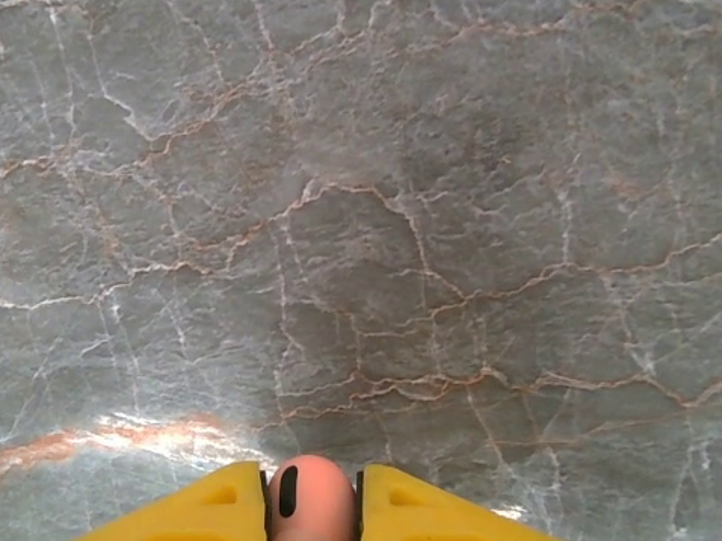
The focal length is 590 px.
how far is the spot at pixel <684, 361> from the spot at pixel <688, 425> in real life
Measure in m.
0.011

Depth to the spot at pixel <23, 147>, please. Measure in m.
0.107

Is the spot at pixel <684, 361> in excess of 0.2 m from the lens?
No.

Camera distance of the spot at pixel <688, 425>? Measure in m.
0.102

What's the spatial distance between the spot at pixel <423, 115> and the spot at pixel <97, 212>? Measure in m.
0.062

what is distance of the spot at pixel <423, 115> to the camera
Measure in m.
0.099

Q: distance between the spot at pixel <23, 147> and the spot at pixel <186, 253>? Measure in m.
0.038

